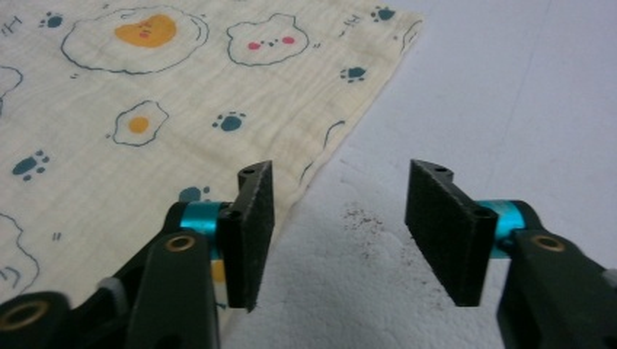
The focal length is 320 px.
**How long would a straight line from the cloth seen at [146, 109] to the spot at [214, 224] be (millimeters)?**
approximately 124 mm

